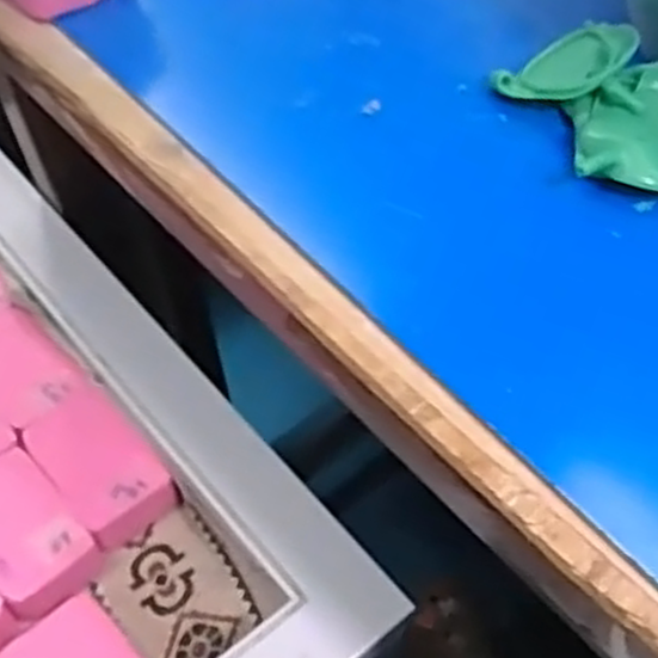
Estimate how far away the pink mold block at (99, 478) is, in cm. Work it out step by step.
Edges: (56, 406), (146, 528)
Actual span ≈ 7.6 cm
Span in the image = √((146 - 56)² + (528 - 406)²) = 152 px
Focal length ≈ 930 px
Depth = focal length × actual span / span in the image = 930 × 7.6 / 152 = 46.5 cm
